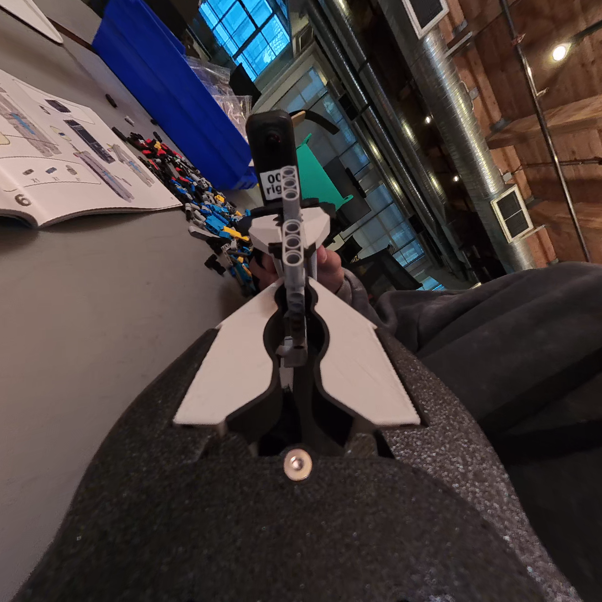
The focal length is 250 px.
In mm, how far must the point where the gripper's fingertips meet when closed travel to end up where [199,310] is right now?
124

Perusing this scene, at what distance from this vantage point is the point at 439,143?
4258 millimetres

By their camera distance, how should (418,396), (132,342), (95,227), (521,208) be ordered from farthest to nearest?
1. (521,208)
2. (95,227)
3. (132,342)
4. (418,396)

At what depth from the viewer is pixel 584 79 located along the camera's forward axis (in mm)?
2357

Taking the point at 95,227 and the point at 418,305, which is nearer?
the point at 95,227

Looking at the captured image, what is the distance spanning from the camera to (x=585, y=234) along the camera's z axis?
309.7 centimetres

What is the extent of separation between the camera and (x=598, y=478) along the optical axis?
0.182 m

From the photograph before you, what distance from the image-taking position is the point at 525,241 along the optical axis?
3493 mm

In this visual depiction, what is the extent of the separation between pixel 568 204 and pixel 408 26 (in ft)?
8.124

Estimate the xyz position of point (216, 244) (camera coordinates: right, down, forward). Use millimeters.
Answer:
(-109, -72, 325)

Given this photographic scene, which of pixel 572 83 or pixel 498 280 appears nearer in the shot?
pixel 498 280

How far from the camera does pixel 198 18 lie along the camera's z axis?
438.8 cm

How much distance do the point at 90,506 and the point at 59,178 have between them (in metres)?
0.209

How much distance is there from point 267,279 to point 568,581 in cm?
30.9

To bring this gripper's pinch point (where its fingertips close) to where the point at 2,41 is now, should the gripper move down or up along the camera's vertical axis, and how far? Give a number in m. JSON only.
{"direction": "up", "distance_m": 0.219}

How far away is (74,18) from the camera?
40.6 cm

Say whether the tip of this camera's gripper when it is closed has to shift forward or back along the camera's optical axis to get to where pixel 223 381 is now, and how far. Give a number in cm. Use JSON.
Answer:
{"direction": "back", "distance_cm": 7.9}

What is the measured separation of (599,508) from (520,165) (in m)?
4.830

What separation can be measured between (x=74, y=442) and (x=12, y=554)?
35mm

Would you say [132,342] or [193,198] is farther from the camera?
[193,198]

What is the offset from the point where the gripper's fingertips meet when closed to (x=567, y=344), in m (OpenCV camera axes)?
(0.259, 0.057, 0.093)

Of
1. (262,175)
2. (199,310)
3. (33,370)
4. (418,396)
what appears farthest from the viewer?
(262,175)

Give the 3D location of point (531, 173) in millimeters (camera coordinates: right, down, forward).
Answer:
(3126, -1724, 3424)

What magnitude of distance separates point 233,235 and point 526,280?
15.37 inches

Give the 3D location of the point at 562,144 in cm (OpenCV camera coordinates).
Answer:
(296.1, -177.7, 286.5)

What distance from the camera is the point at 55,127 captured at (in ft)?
0.672

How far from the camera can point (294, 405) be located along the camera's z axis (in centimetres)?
26.0
